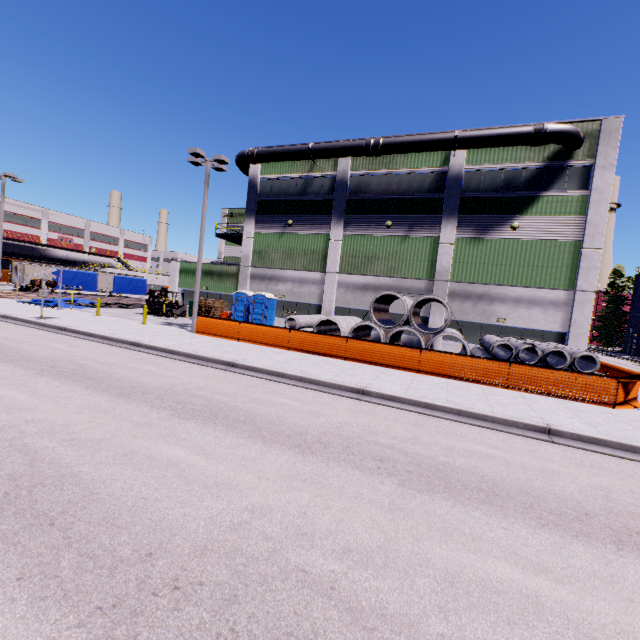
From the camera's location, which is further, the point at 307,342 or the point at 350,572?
the point at 307,342

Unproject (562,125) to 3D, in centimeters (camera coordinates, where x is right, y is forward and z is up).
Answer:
(1370, 1808, 1099)

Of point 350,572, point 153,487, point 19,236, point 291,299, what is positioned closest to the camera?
point 350,572

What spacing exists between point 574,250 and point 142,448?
23791 millimetres

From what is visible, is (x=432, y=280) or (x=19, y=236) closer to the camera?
(x=432, y=280)

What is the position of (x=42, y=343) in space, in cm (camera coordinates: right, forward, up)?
(-1104, 1273, -93)

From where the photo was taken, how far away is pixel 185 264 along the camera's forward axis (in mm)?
30359

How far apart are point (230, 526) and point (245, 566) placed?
64 cm

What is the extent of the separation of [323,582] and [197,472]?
2609 mm

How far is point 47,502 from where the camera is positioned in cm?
398

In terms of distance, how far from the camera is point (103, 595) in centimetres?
289

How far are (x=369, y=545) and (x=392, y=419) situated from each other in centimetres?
472

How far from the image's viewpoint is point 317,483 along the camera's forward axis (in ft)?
16.6

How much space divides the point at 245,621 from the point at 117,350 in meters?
12.7

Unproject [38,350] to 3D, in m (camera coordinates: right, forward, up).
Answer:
(-10.15, 11.54, -1.10)

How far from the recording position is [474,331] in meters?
21.4

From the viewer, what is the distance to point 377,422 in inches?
317

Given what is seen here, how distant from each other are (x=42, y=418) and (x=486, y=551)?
7872 millimetres

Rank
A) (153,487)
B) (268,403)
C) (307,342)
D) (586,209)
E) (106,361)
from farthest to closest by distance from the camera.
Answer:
1. (586,209)
2. (307,342)
3. (106,361)
4. (268,403)
5. (153,487)

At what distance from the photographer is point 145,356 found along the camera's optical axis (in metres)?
12.5

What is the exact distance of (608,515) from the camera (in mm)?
5062

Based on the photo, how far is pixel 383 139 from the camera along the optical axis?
2170cm

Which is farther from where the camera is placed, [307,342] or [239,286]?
[239,286]
